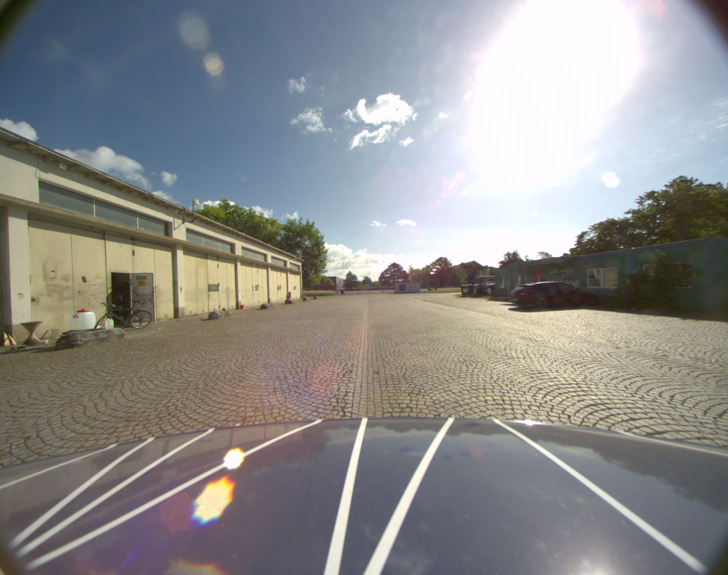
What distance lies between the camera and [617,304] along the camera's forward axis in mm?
12640

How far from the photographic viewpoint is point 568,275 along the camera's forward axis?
1708cm

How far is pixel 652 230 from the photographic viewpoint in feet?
108

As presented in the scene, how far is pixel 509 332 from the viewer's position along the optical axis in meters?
8.53

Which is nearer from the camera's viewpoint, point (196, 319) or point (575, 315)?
point (575, 315)

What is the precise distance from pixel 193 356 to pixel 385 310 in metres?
12.3

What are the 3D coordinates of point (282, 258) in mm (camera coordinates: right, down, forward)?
(-9276, -3528, 28466)

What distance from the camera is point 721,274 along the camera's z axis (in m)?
10.3

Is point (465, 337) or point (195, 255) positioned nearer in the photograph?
point (465, 337)

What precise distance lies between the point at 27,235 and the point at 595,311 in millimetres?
21590

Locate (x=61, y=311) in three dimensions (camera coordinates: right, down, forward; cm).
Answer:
(-962, 66, 810)

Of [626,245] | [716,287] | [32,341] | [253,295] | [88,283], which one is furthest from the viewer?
[626,245]

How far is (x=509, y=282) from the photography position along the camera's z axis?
2363cm

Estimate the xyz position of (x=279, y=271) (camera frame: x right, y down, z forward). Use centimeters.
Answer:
(-937, -204, 2770)

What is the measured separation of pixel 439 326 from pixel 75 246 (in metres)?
12.9

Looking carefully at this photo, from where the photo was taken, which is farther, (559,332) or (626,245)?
(626,245)

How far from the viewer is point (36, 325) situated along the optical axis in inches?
294

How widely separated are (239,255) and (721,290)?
25.4 meters

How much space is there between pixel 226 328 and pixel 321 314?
593cm

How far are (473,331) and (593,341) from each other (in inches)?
122

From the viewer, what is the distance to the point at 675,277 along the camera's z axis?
12.1m

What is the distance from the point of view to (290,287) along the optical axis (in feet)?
103

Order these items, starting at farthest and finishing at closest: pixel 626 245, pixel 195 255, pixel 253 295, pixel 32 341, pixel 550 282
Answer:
1. pixel 626 245
2. pixel 253 295
3. pixel 550 282
4. pixel 195 255
5. pixel 32 341
